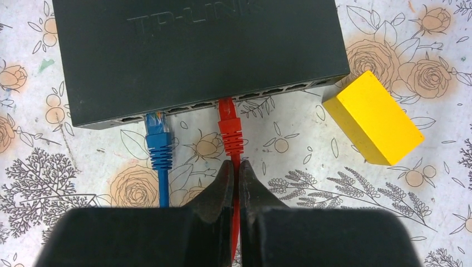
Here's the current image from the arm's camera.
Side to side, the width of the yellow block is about 3.3 cm.
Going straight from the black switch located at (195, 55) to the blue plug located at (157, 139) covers 5.1 cm.
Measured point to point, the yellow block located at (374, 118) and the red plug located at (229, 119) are 8.1 cm apart.
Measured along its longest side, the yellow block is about 5.0 cm.
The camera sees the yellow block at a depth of 13.2 cm.
